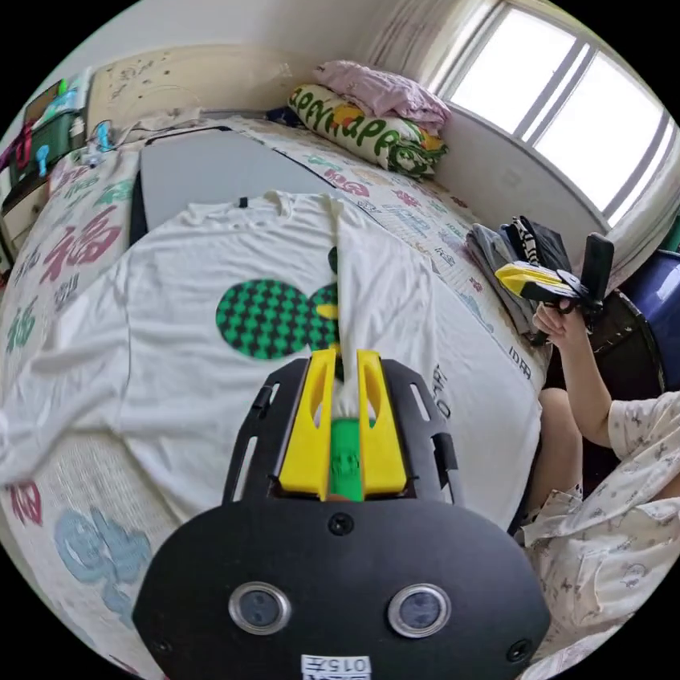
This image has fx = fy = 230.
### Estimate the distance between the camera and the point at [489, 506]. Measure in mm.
248

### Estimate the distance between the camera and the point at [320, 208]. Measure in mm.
501

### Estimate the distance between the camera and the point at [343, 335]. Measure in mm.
319

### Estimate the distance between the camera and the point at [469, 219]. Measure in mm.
1168

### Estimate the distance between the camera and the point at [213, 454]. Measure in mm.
195

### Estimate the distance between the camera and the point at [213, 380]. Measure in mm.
235

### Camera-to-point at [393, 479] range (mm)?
59

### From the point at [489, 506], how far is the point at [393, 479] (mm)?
362

